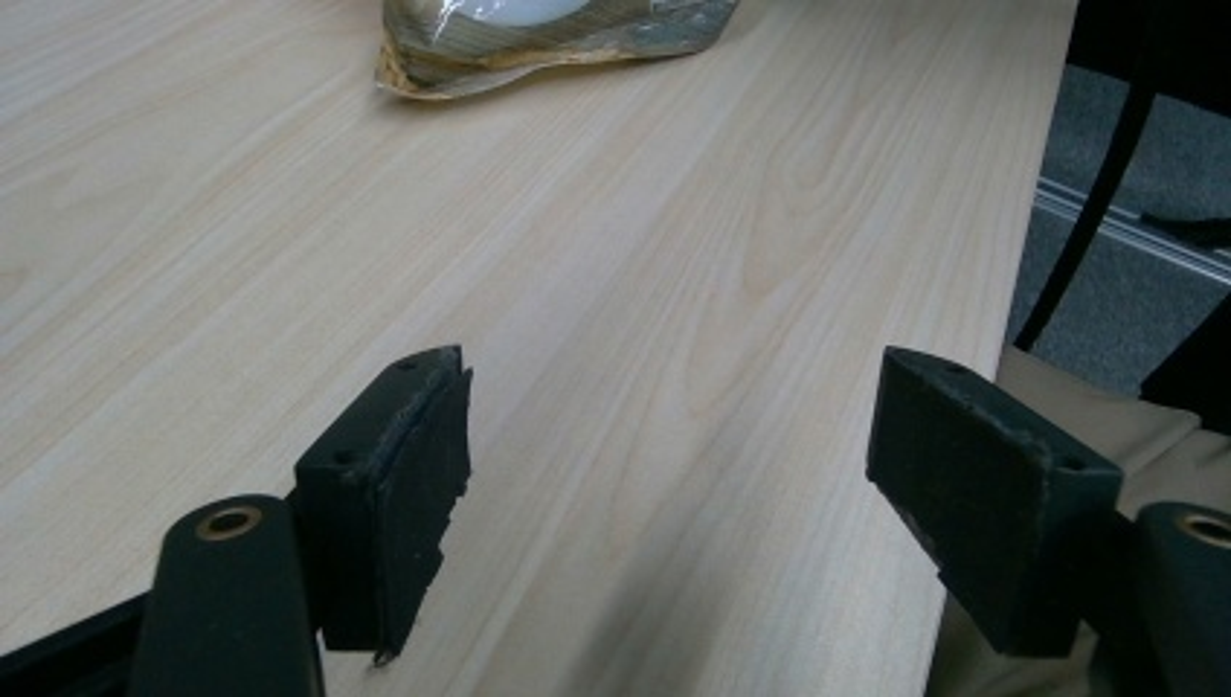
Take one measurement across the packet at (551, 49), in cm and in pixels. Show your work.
Real size ≈ 11.6 cm
Edge pixels: (384, 49), (706, 49)
Apparent size = 706 - 384 = 322 px
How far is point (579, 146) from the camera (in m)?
0.207
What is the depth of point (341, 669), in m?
0.115
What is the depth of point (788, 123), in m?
0.222
